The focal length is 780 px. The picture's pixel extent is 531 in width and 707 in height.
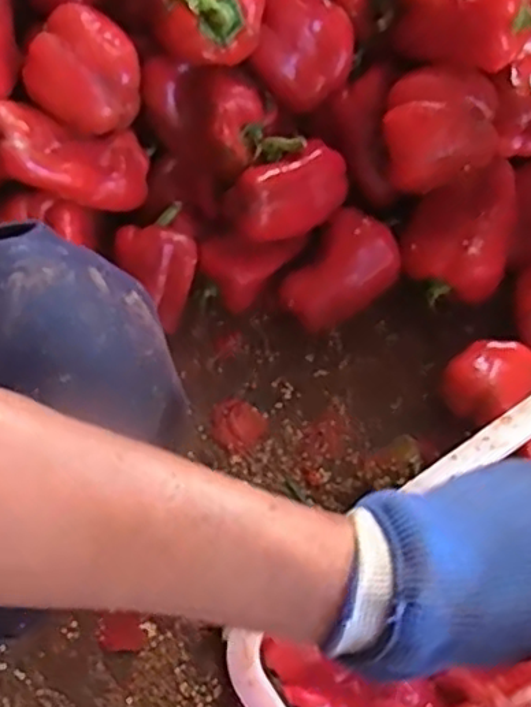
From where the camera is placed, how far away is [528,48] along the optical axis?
677mm

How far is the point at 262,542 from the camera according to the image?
0.256 meters

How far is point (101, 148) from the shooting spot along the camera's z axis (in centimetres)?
65.0

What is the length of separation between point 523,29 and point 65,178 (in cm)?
37.7

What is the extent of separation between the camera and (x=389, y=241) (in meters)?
0.700

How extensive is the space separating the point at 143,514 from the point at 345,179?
508 millimetres

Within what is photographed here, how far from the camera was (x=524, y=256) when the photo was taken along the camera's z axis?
28.39 inches

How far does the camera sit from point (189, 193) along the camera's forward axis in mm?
705

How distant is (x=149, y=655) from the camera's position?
63.1 cm

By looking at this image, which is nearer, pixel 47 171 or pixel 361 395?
pixel 47 171

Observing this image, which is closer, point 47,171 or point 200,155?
point 47,171

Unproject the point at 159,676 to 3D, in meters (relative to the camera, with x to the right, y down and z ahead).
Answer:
(-0.089, 0.270, 0.626)

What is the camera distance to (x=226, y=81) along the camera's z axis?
0.650m

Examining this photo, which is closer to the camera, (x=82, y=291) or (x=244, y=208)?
(x=82, y=291)

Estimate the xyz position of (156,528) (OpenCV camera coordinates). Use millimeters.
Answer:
(-36, 58, 254)

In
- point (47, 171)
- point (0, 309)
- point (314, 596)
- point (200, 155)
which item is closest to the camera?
point (314, 596)

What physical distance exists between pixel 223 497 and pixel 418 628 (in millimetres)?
79

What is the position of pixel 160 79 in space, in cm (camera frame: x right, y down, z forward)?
(-8.7, -22.4, 66.6)

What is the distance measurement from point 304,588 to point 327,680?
1.070ft

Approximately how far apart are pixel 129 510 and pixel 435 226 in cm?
51.6

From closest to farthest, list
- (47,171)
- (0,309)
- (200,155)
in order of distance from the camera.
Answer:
(0,309)
(47,171)
(200,155)

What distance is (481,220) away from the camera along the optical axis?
69.6 centimetres

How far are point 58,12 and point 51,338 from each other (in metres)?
0.407
